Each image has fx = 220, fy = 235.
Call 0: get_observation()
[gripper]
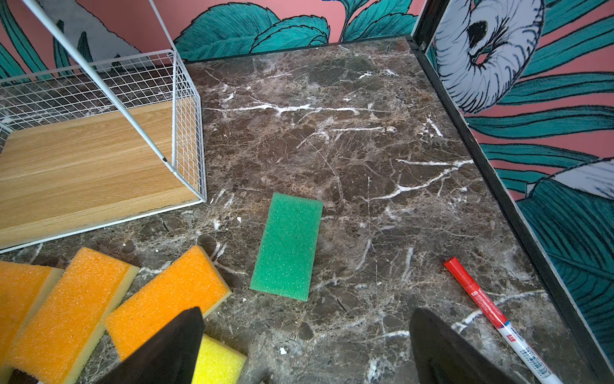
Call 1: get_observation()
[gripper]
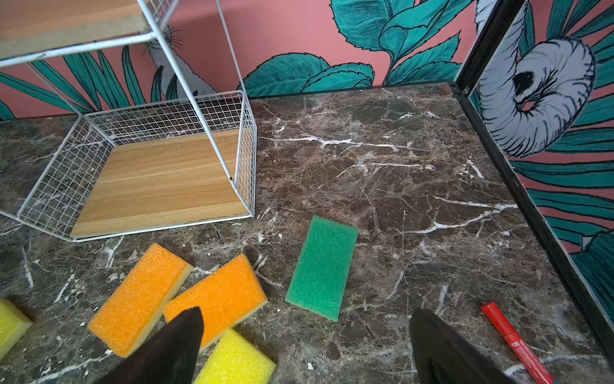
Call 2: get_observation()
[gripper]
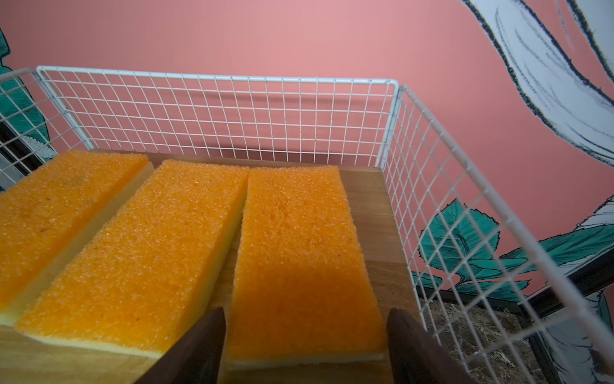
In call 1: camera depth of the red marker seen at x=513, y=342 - 23 cm
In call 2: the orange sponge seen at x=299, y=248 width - 6 cm
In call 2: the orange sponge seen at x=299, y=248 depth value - 11 cm
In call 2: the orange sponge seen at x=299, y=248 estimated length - 11 cm
